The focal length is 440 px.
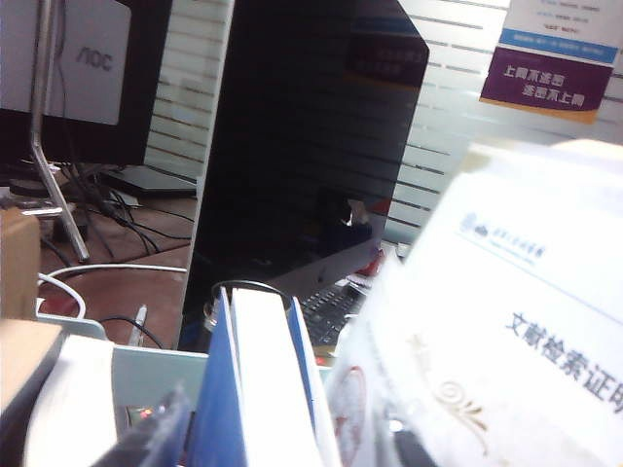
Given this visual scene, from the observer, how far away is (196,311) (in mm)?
382

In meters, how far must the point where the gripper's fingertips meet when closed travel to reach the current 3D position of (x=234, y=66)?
0.306

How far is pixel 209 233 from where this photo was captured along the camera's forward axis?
1.214ft

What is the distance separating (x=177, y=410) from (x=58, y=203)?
76.4 centimetres

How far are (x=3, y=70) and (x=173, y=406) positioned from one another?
2.602 ft

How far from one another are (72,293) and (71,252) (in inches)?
6.45

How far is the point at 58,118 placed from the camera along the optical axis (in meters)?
0.776

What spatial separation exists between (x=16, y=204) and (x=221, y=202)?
537 mm

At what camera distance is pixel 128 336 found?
1.779ft

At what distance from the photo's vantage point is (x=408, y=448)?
8.1 centimetres

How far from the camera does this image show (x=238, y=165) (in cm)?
37.9

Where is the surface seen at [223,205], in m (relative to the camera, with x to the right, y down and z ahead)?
(-0.082, -0.025, 0.376)

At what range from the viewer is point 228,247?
0.395 metres

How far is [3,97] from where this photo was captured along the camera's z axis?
0.684 meters

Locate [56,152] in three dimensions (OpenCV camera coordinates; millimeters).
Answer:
(-466, -146, 789)

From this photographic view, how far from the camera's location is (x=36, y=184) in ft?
2.453

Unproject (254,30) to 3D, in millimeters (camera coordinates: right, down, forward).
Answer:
(-52, -163, 354)

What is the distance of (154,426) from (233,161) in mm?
308

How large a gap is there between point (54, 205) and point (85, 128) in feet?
0.562
